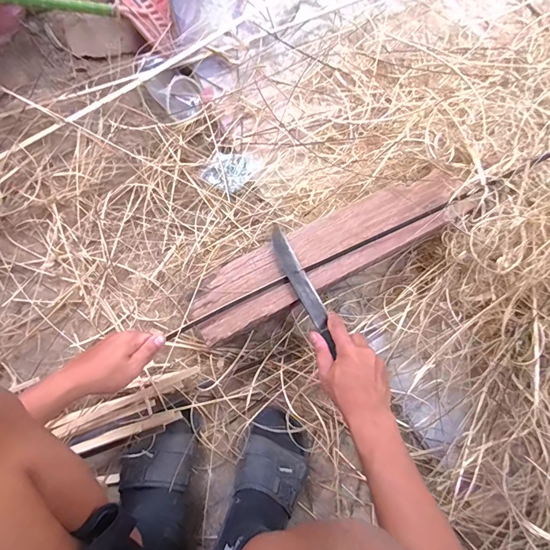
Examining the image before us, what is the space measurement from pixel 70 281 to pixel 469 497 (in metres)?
0.763

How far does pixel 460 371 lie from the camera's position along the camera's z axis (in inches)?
24.57

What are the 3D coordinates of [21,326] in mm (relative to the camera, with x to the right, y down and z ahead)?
(-449, 92, 664)

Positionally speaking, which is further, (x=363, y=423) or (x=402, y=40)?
(x=402, y=40)

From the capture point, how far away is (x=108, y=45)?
0.821 metres

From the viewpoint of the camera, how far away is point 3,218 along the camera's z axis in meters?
0.694

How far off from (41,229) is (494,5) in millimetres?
1146

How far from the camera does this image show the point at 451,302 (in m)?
0.655

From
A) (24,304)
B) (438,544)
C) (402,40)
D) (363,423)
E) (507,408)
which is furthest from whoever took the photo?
(402,40)

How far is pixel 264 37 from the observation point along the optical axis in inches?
33.48

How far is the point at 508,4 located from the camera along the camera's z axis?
2.980ft

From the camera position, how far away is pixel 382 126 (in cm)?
79.6

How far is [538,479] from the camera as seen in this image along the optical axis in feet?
1.795

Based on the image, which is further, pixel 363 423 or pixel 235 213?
pixel 235 213

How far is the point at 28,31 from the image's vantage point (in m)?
0.831

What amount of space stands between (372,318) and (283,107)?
0.486 m

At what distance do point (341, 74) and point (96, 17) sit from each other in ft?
1.762

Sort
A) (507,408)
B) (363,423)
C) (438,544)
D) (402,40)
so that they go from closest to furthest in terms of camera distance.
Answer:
(438,544), (363,423), (507,408), (402,40)

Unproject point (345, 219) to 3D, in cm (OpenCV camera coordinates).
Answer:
(12.0, -9.5, 63.8)

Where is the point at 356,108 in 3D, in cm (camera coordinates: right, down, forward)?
(17.9, -36.4, 82.1)

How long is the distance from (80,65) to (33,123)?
0.192 metres

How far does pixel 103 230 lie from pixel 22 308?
0.197m

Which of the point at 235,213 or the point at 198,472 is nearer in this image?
the point at 198,472
